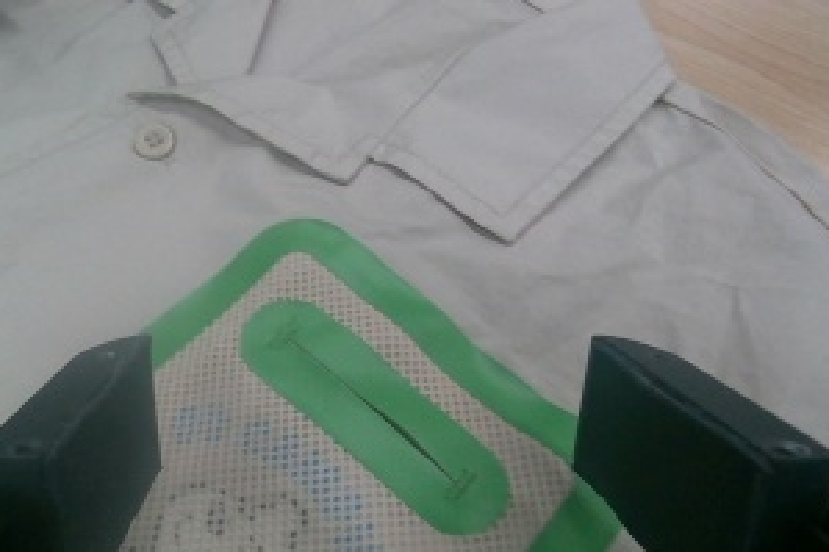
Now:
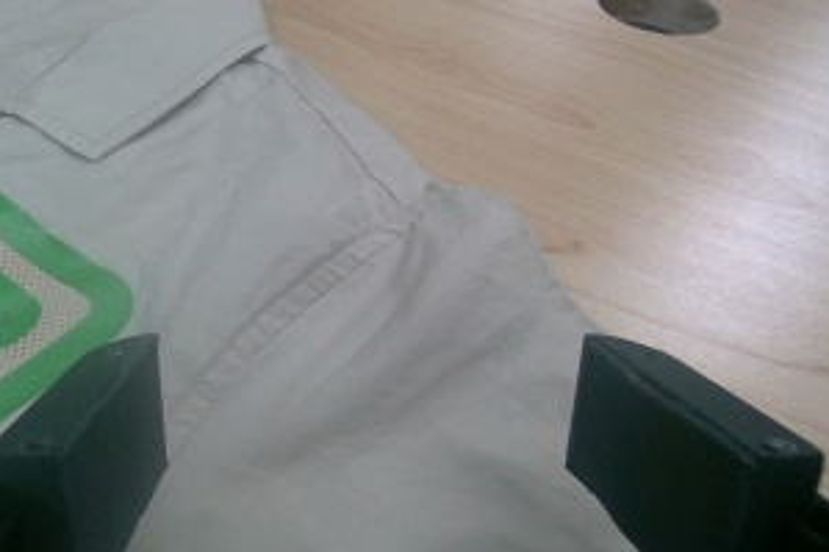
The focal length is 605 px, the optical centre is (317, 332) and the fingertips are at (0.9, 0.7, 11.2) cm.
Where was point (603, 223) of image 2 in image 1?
out of view
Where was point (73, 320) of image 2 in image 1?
[555, 494]
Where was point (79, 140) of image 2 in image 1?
[480, 208]
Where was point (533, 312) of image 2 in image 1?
out of view
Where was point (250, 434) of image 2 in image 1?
out of view
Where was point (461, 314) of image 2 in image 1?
out of view
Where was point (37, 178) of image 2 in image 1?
[444, 264]
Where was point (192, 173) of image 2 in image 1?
[643, 273]
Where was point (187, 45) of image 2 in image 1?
[586, 80]
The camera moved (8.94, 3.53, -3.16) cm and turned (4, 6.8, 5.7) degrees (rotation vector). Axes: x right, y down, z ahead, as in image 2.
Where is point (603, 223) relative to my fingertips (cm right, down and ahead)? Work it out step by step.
Same point in image 1: out of view, so can't triangulate
Depth by eye ≈ 17.0 cm
Right of the camera = (x - centre x) × depth / focal length = (603 - 317) × 17.0 / 605 = 8.0 cm
Down from the camera = (y - centre y) × depth / focal length = (223 - 332) × 17.0 / 605 = -3.1 cm
From the fingertips = (right, down, depth) - fingertips = (8.0, -3.1, 17.0) - (0.9, 0.7, 11.2) = (7.1, -3.8, 5.8) cm
Between the fingers? no
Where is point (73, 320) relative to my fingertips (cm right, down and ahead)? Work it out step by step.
Same point in image 1: (555, 494)
Lens distortion: small
With the camera's turn undone = (555, 494) rotated by (-4, -6.8, -5.7) degrees = (496, 512)
Parallax in x = 496 - 73 = 423 px
Pixels from centre = 496 - 317 = 179 px
Depth = (focal length × move right - pixels from centre × move ahead) / parallax = (605 × 8.94 - 179 × (-3.16)) / 423 = (5408.7 - (-565.64)) / 423 = 5974.34 / 423 = 14.1 cm
Right of the camera = (x - centre x) × depth / focal length = (73 - 317) × 14.1 / 605 = -5.7 cm
Down from the camera = (y - centre y) × depth / focal length = (320 - 332) × 14.1 / 605 = -0.3 cm
From the fingertips = (right, down, depth) - fingertips = (-5.7, -0.3, 14.1) - (0.9, 0.7, 11.2) = (-6.6, -1.0, 2.9) cm
Between the fingers? no
